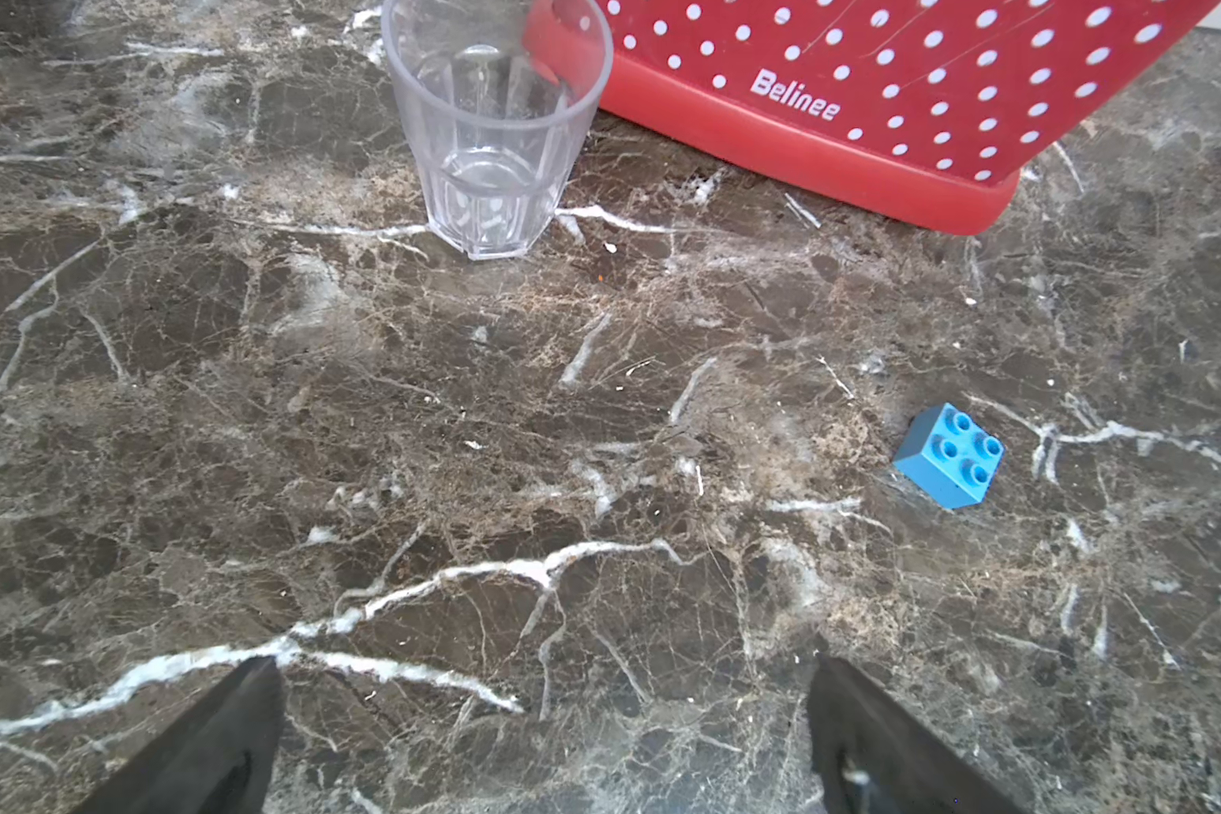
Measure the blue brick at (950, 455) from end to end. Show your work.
Physical span ≈ 3.8 cm
Endpoints: (923, 489), (977, 423)
Span in pixels = √((977 − 923)² + (489 − 423)²) = 85 px
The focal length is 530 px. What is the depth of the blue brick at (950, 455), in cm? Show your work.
Depth = focal length × physical span / span in pixels = 530 × 3.8 / 85 = 23.7 cm
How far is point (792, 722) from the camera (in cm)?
21.2
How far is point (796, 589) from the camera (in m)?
0.230
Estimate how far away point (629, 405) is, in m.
0.248
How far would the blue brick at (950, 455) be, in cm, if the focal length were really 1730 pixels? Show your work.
Depth = focal length × physical span / span in pixels = 1730 × 3.8 / 85 = 77.3 cm
